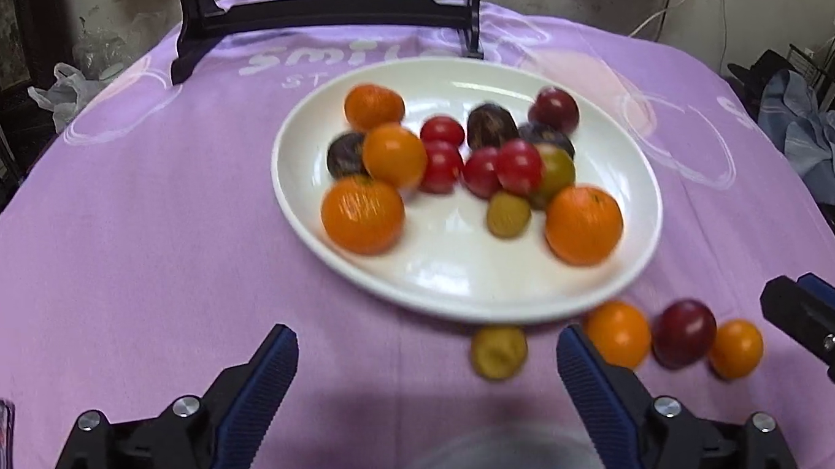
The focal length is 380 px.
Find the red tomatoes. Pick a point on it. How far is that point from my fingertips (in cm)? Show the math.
Where the fingertips would meet: pixel (425, 329), depth ~ 13.1 cm
Red tomatoes: pixel (517, 164), depth ~ 19.2 cm
Forward = object depth - fingertip depth = 19.2 - 13.1 = 6.1 cm
Right of the fingertips ~ 4.8 cm
Down from the fingertips ~ -7.0 cm
Total distance = sqrt(forward**2 + right**2 + down**2) = sqrt(6.1**2 + 4.8**2 + (-7.0)**2) = 10.5 cm
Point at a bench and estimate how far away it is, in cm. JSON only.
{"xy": [124, 225], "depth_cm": 20.5}
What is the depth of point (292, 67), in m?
0.34
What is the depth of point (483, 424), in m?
0.15
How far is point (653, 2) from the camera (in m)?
0.81
